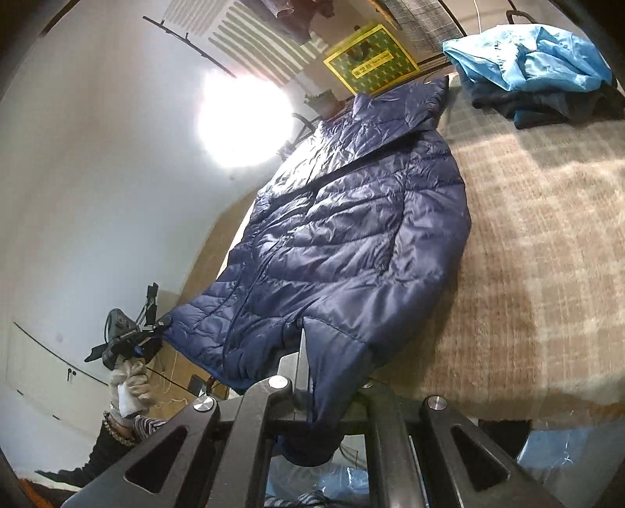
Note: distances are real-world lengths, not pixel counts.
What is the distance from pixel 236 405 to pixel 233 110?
0.91 metres

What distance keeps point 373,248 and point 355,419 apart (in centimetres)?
19.7

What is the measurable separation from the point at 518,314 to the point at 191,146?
2.65 meters

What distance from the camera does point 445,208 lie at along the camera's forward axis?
20.0 cm

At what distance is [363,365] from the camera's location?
0.285 feet

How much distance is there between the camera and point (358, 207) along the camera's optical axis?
290 mm

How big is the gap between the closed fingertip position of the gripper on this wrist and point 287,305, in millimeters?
164

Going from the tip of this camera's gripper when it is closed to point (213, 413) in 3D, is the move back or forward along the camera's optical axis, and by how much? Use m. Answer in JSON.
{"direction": "back", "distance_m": 0.065}

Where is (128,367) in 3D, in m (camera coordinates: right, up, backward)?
(-0.361, -0.188, -0.335)

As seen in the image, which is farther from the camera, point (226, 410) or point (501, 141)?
point (501, 141)

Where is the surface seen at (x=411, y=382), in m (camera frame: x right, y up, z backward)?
(0.080, -0.092, -0.171)

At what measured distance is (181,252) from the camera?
102.47 inches

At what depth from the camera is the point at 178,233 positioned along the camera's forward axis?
8.448ft

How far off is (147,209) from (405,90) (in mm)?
2889

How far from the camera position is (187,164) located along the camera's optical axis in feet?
7.14

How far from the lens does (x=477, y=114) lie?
244 millimetres

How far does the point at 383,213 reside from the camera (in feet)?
0.85

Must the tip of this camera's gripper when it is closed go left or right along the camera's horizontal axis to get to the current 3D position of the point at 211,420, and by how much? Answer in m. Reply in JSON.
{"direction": "left", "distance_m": 0.034}

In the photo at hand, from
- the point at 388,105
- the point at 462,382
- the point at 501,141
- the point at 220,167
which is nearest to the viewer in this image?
the point at 462,382

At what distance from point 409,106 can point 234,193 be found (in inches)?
95.54

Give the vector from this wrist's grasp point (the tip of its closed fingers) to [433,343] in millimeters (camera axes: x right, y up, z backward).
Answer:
(96, -23, -44)

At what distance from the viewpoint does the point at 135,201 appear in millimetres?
2146

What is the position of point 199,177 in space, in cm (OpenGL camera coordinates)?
(-128.6, 105.4, -232.5)

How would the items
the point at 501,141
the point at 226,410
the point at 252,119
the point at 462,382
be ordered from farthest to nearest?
the point at 252,119 > the point at 501,141 > the point at 462,382 > the point at 226,410

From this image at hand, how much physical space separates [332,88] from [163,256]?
8.176 ft

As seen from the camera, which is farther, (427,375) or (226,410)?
(427,375)
